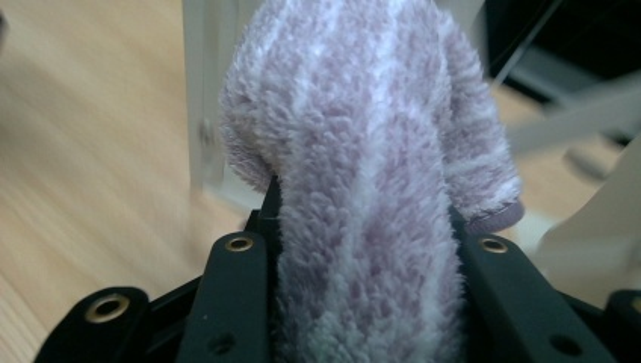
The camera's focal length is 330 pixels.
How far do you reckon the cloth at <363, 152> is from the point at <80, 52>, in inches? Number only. 10.1
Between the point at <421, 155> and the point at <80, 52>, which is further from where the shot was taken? point at <80, 52>
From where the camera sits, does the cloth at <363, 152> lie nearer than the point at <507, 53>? Yes
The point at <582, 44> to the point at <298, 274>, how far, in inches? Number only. 74.6
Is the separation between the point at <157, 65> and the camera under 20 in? Yes
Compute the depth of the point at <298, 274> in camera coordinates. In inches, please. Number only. 2.7
